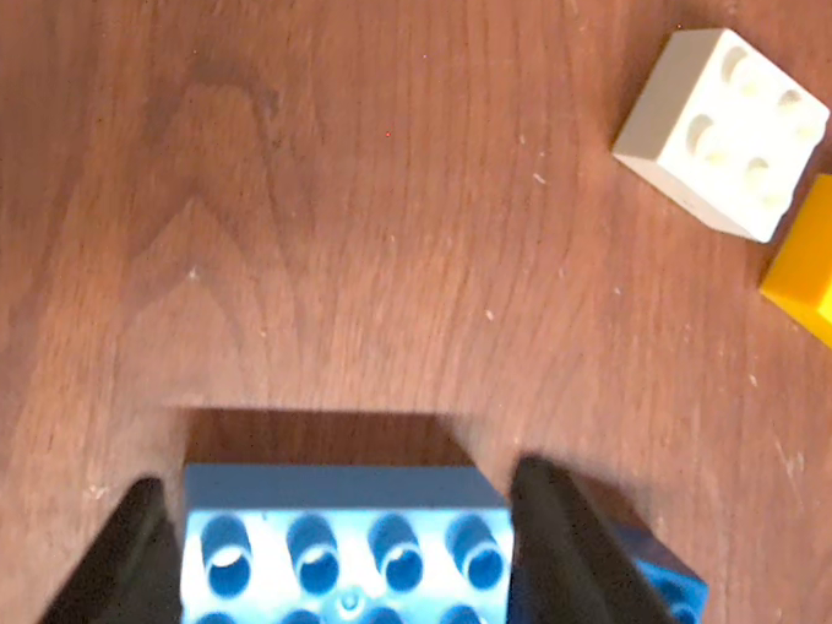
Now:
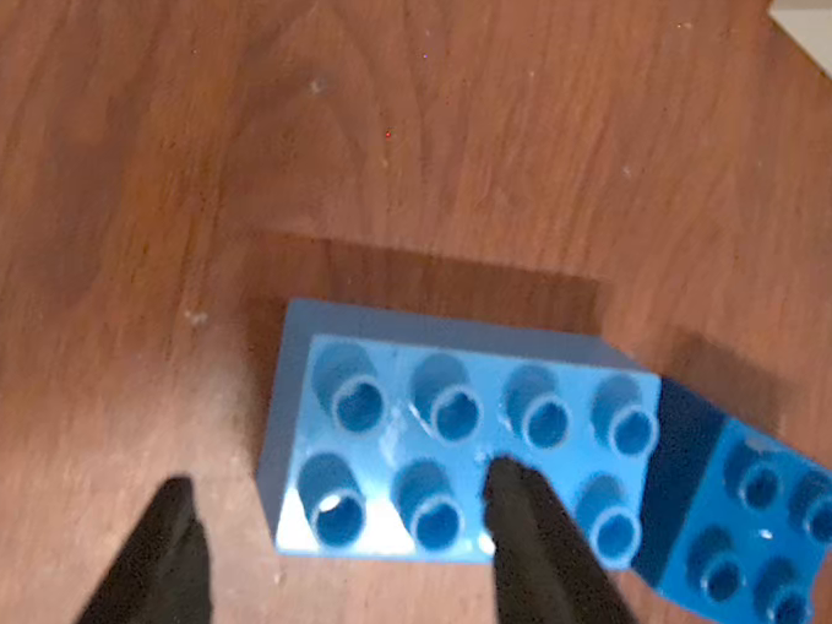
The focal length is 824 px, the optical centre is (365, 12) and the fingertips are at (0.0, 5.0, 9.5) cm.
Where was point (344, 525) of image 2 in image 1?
out of view
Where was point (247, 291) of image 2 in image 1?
[145, 462]
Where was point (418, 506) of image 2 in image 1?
out of view
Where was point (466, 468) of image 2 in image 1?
[335, 615]
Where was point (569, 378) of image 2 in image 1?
[425, 523]
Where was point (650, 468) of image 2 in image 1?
[509, 596]
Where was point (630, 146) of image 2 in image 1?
[491, 290]
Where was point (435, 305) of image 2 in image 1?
[318, 455]
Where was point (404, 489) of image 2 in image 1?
out of view
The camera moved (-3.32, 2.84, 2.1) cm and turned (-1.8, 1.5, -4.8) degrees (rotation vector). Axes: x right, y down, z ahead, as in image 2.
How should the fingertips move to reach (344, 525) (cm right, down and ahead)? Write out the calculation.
Match in image 1: out of view, so can't triangulate
Depth by eye ≈ 12.3 cm
Right of the camera ≈ -0.3 cm
Down from the camera ≈ 7.2 cm
From the fingertips = (right, down, depth) - fingertips = (-0.3, 7.2, 12.3) - (0.0, 5.0, 9.5) = (-0.3, 2.2, 2.8) cm
If I closed now, would that point be between the fingertips? no
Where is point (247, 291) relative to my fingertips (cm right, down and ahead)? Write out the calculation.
Match in image 1: (145, 462)
Lens distortion: small
Without the rotation = (145, 462) rotated by (1.8, -1.5, 4.8) degrees = (90, 412)
Shift in x = 90 - 247 = -157 px
Pixels from centre = 90 - 365 = -275 px
Depth = (focal length * move right - pixels from centre * move ahead) / shift = (824 * (-3.32) - (-275) * 2.1) / (-157) = (-2735.68 - (-577.5)) / (-157) = -2158.18 / (-157) = 13.7 cm
Right of the camera ≈ -2.0 cm
Down from the camera ≈ 4.4 cm
From the fingertips = (right, down, depth) - fingertips = (-2.0, 4.4, 13.7) - (0.0, 5.0, 9.5) = (-2.0, -0.6, 4.2) cm
If I closed now, would that point be between the fingertips? no
